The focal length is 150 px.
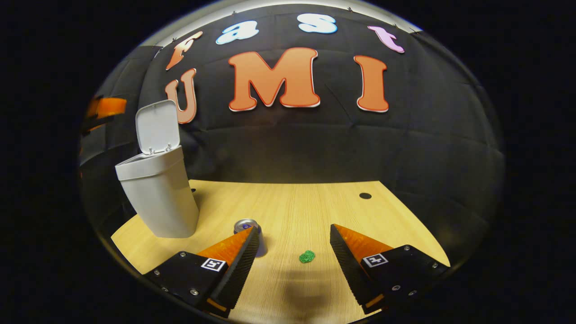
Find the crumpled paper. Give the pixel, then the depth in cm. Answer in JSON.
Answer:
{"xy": [308, 256], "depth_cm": 25.2}

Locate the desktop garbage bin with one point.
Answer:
[157,197]

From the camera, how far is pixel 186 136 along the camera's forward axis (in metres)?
0.555

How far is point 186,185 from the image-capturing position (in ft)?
1.116

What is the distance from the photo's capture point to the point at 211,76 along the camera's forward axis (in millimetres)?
430

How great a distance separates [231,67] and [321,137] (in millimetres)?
485

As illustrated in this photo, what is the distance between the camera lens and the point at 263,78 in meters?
0.425

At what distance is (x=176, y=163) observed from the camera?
297 millimetres

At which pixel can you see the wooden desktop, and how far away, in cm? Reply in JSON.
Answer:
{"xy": [315, 202], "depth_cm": 47.6}

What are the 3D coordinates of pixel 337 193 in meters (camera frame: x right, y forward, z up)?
(0.189, 0.527, -0.121)

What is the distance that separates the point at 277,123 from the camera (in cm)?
50.3

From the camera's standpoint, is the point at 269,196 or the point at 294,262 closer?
the point at 294,262

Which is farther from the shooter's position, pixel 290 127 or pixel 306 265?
pixel 290 127

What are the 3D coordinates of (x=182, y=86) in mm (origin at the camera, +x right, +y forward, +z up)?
(-502, 440, 430)

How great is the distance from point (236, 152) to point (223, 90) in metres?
0.302

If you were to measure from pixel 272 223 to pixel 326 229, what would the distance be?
0.494ft

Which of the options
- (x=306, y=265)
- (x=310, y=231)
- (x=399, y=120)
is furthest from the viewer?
(x=399, y=120)

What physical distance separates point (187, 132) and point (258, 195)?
47.9 cm

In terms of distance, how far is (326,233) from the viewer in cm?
32.8

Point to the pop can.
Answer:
(247,224)

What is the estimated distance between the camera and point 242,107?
480 mm
